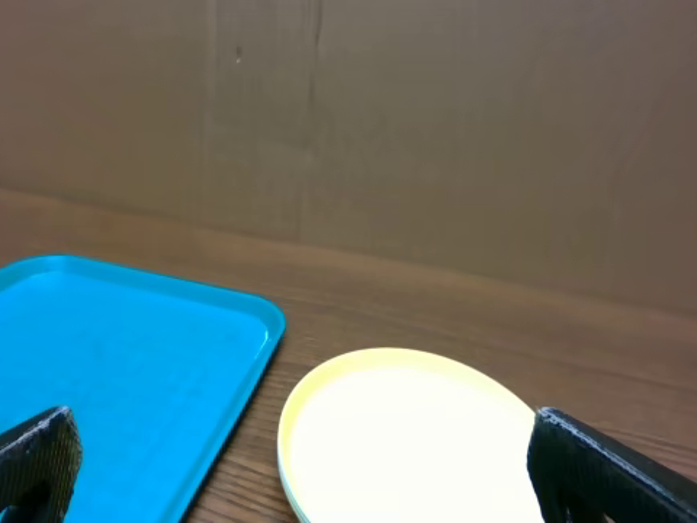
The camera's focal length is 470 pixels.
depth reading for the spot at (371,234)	63.5 centimetres
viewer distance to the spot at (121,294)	46.8 centimetres
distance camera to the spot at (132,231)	61.7 centimetres
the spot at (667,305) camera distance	61.0 centimetres
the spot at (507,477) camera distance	32.1 centimetres
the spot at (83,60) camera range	60.5 centimetres
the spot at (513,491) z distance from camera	31.2 centimetres
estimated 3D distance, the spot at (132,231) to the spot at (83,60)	24.4 centimetres
